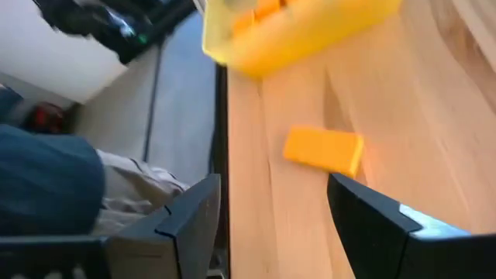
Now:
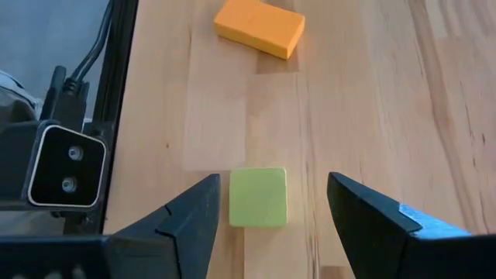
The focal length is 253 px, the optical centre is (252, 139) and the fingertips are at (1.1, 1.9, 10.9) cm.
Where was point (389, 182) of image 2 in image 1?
out of view
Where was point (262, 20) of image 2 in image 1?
[323, 148]
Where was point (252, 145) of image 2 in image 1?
[336, 270]
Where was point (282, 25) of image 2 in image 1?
[341, 151]
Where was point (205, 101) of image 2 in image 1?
[290, 226]
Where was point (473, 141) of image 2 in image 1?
out of view
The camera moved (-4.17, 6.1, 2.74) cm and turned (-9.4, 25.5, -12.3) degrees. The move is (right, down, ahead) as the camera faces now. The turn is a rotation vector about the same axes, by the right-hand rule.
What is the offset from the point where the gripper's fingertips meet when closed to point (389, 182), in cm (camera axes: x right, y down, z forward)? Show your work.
Same point in image 1: out of view, so can't triangulate
Depth by eye ≈ 15.4 cm
Right of the camera = (x - centre x) * depth / focal length = (389 - 252) * 15.4 / 253 = 8.3 cm
Down from the camera = (y - centre y) * depth / focal length = (182 - 139) * 15.4 / 253 = 2.6 cm
From the fingertips = (right, down, depth) - fingertips = (8.3, 2.6, 15.4) - (1.1, 1.9, 10.9) = (7.2, 0.7, 4.5) cm
Between the fingers? no
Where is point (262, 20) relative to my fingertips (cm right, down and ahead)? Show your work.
Same point in image 1: (323, 148)
Lens distortion: small
Corrected for the turn = (323, 148) rotated by (9.4, -25.5, 12.3) degrees = (210, 109)
Disparity in y = 109 - 20 = 89 px
Pixels from centre = 109 - 139 = -30 px
Depth = (focal length * move down - pixels from centre * move ahead) / disparity = (253 * 6.1 - (-30) * 2.74) / 89 = (1543.3 - (-82.2)) / 89 = 1625.5 / 89 = 18.3 cm
Right of the camera = (x - centre x) * depth / focal length = (262 - 252) * 18.3 / 253 = 0.7 cm
Down from the camera = (y - centre y) * depth / focal length = (20 - 139) * 18.3 / 253 = -8.6 cm
From the fingertips = (right, down, depth) - fingertips = (0.7, -8.6, 18.3) - (1.1, 1.9, 10.9) = (-0.4, -10.5, 7.4) cm
Between the fingers? no
